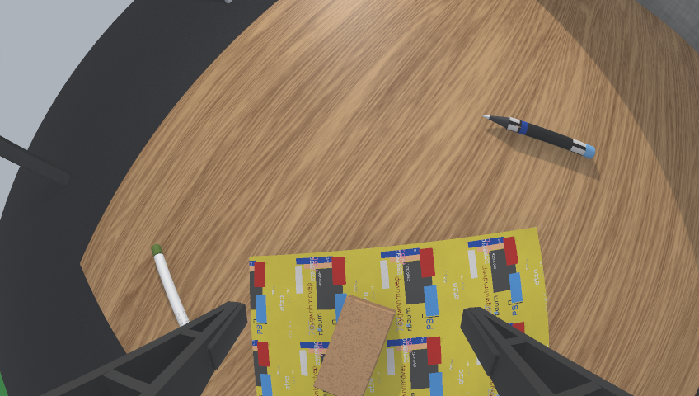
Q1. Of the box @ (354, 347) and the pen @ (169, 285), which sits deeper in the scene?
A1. the pen

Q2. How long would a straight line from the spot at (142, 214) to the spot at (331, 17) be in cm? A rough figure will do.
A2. 30cm

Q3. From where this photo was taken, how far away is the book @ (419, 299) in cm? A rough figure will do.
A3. 18cm

